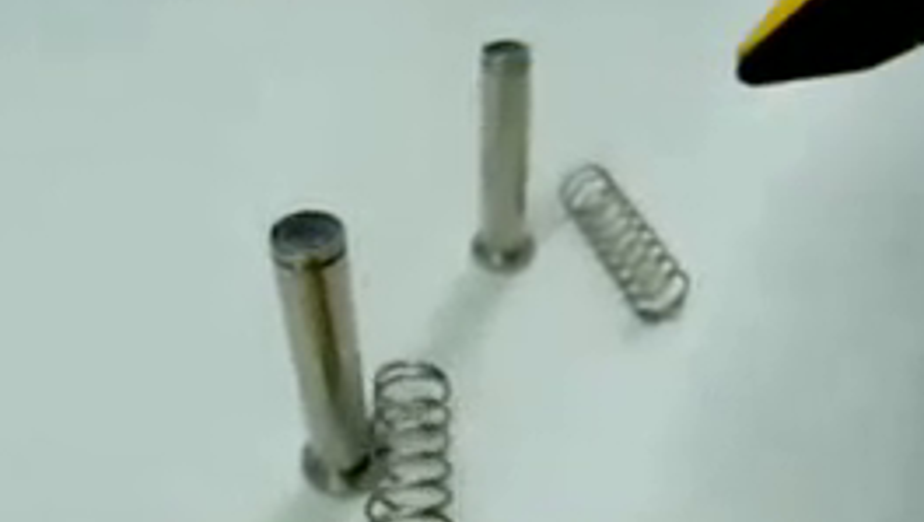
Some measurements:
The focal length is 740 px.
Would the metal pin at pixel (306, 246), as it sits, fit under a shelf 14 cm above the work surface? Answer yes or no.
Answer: Yes
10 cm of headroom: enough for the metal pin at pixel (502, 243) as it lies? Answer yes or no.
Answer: Yes
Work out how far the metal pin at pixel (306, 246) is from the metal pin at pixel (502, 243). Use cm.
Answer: 9.0
